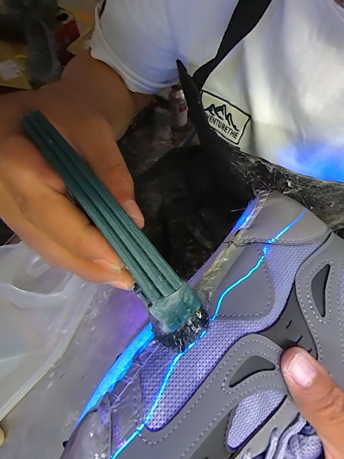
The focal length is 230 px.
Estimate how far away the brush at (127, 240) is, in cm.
11.6
